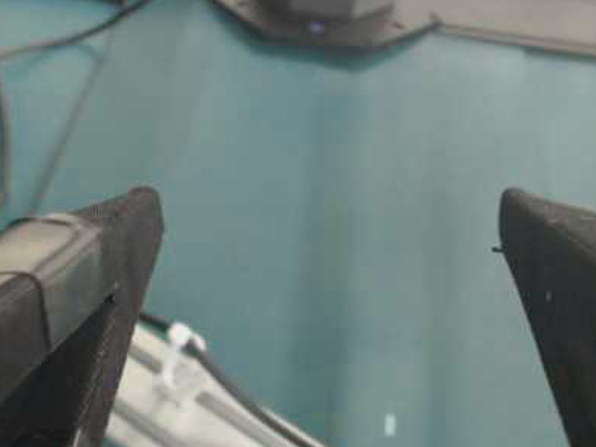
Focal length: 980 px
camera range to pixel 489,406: 527 mm
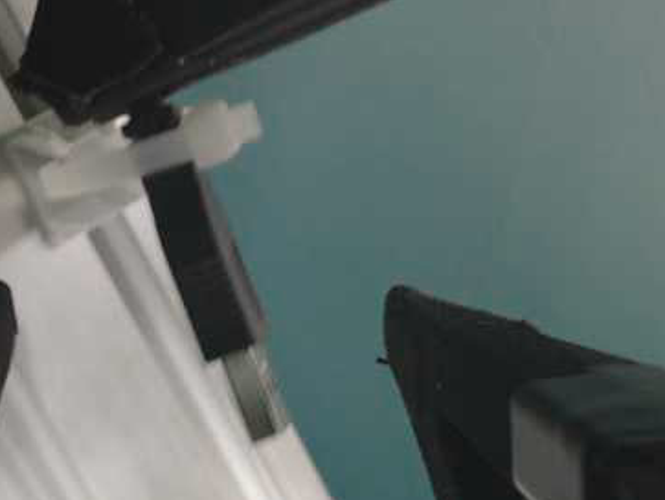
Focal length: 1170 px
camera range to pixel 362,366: 255 mm
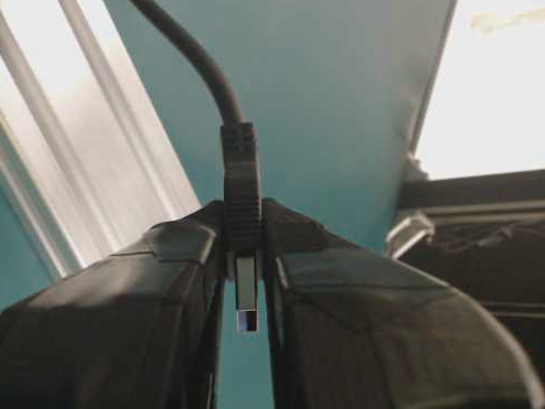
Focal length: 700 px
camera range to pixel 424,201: 411 mm
